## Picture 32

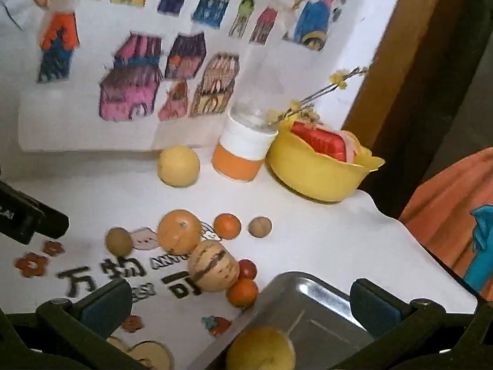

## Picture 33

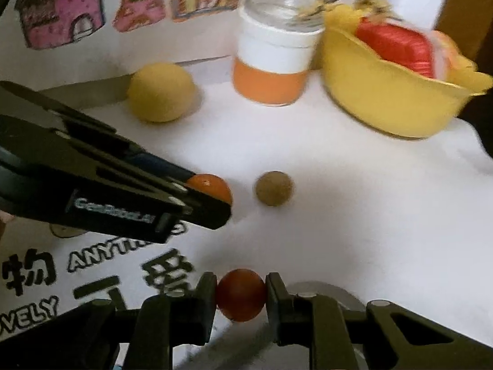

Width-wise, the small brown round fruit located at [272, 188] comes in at 3.1 centimeters.
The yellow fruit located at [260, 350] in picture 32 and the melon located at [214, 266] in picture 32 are 9.8 centimeters apart.
